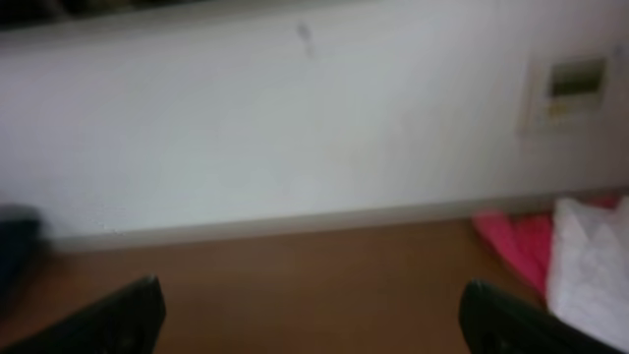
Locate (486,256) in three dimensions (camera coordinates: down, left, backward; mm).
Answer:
(124, -271, -490)

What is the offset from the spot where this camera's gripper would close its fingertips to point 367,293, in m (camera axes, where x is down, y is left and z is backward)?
(0.134, -0.080, -0.361)

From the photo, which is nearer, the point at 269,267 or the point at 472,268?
the point at 472,268

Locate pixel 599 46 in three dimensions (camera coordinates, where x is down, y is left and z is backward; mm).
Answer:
(-202, -449, -494)

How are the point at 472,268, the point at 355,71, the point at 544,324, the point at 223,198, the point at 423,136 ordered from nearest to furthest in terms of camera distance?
the point at 544,324 < the point at 472,268 < the point at 355,71 < the point at 423,136 < the point at 223,198

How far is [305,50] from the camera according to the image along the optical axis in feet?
1.647

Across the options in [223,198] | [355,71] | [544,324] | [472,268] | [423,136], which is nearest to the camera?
[544,324]

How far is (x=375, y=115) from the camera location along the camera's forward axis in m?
0.550

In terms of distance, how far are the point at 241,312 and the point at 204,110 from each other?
332 millimetres

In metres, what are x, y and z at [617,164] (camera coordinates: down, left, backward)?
(-0.021, -0.573, -0.591)

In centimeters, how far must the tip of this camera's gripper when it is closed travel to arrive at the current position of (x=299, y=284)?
41.2

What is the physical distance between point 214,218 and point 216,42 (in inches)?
13.32

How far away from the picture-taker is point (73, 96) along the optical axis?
53.8 cm

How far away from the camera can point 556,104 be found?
53.9 centimetres

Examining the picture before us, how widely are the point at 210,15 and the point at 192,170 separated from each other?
0.274m

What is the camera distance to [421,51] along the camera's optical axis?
0.501 m

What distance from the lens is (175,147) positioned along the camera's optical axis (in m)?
0.581

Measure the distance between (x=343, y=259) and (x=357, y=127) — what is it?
0.226 metres

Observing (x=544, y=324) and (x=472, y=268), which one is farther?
(x=472, y=268)

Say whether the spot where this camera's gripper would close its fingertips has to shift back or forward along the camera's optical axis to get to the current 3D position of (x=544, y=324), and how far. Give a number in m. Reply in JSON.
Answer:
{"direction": "back", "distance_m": 0.030}

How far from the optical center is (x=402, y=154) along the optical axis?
1.915 ft

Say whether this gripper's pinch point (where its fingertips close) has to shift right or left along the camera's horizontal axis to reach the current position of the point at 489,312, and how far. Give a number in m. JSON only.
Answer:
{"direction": "right", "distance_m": 0.045}

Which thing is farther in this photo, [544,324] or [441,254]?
[441,254]

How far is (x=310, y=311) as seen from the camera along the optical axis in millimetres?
442

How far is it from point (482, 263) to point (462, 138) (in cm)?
21.8

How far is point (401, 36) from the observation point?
491 mm

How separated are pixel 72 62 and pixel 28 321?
16.14 inches
